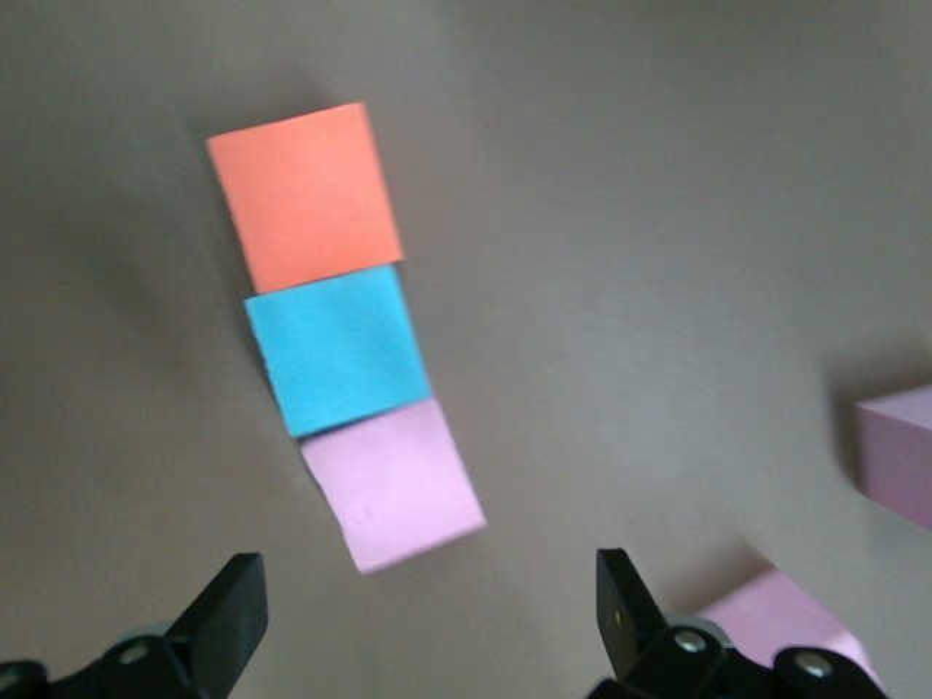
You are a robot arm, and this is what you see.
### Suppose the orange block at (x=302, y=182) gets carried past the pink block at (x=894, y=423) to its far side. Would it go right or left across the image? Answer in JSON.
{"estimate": "right"}

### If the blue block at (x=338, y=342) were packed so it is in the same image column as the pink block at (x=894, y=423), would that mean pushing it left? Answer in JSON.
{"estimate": "no"}

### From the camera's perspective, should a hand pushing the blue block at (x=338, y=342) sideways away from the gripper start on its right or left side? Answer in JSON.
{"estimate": "right"}

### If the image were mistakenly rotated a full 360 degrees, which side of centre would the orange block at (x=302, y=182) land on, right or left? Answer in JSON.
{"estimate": "left"}

